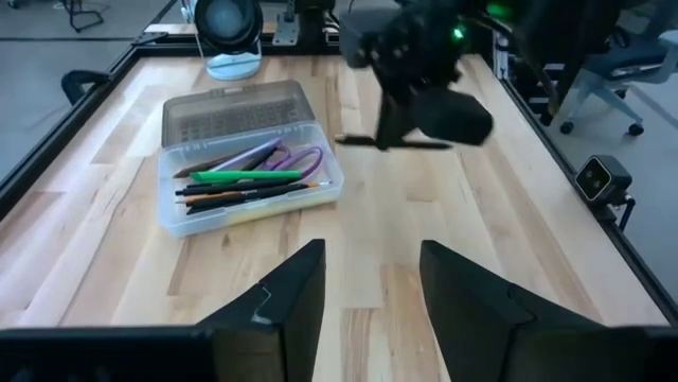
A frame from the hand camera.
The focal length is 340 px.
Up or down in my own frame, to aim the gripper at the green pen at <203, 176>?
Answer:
Down.
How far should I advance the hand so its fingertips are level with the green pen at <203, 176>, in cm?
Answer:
28.2 cm.
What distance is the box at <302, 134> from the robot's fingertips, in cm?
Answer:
38.1 cm.
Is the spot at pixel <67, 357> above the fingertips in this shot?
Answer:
No.
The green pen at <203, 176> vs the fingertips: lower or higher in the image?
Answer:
Higher.
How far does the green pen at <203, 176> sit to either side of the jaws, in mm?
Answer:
171 mm left.
